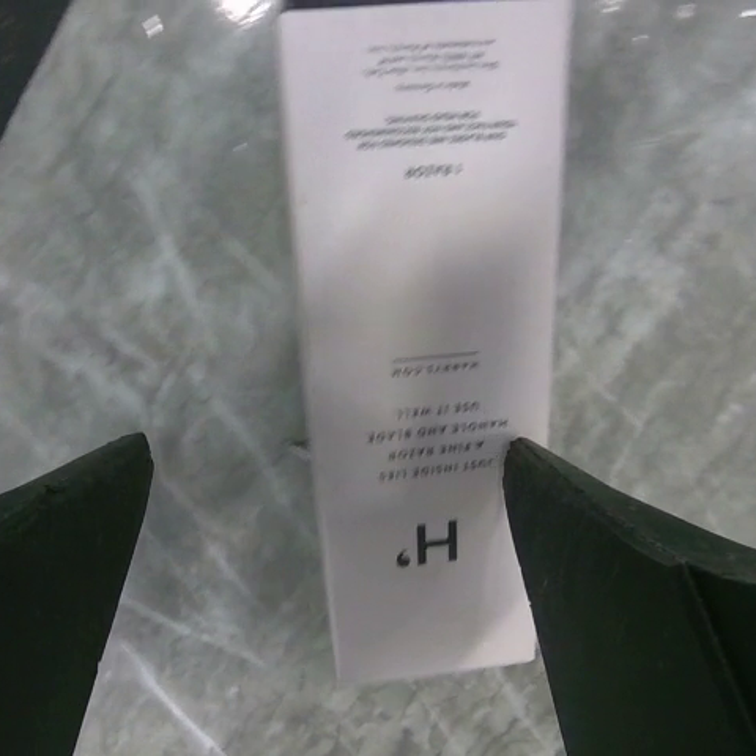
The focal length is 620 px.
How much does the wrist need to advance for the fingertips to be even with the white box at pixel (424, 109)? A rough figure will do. 4 cm
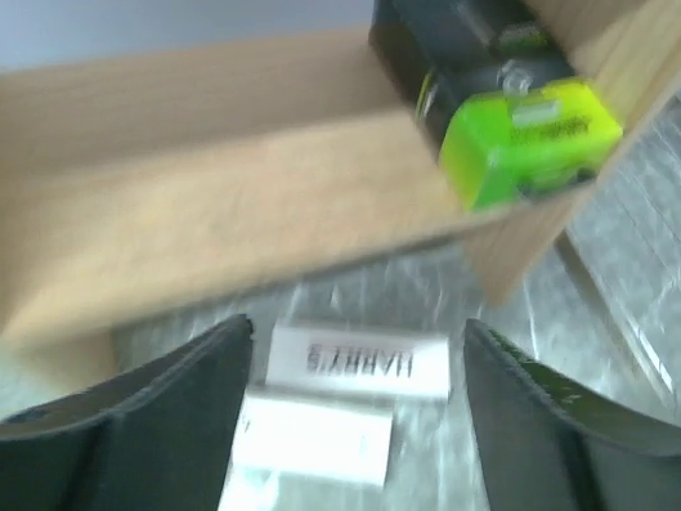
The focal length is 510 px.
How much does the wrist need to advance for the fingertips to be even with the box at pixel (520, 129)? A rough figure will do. 18 cm
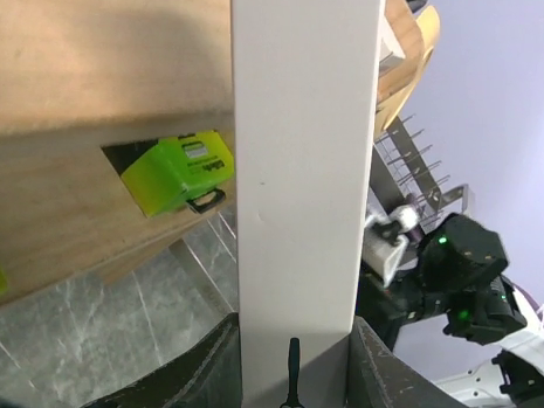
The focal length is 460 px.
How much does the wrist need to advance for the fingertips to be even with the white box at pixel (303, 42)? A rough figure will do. 2 cm
